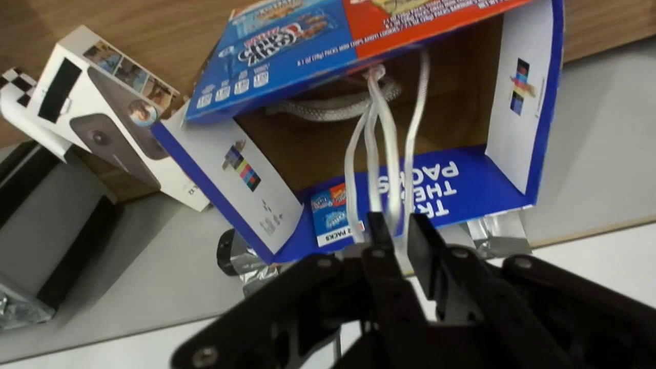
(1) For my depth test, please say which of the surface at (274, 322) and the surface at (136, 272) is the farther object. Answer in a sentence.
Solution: In terms of distance to the camera, between the surface at (274, 322) and the surface at (136, 272) the larger belongs to the surface at (136, 272).
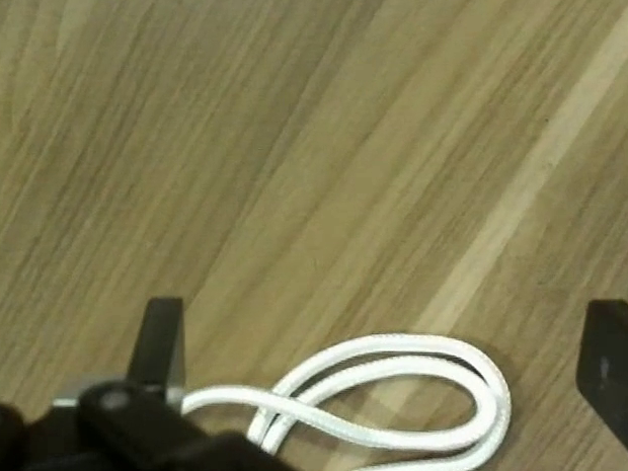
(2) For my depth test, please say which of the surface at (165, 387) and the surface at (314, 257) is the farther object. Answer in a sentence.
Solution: In terms of distance to the camera, between the surface at (165, 387) and the surface at (314, 257) the larger belongs to the surface at (314, 257).
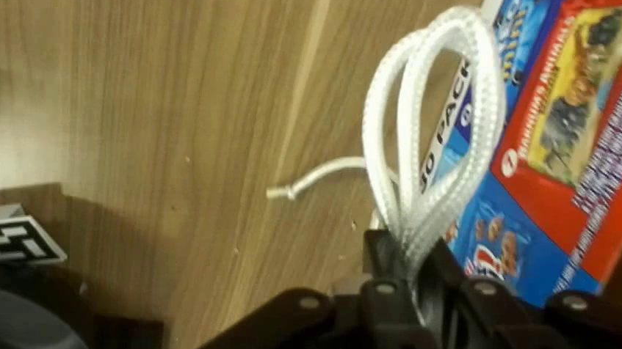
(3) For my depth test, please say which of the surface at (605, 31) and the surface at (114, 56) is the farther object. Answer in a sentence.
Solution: In terms of distance to the camera, between the surface at (605, 31) and the surface at (114, 56) the larger belongs to the surface at (114, 56).
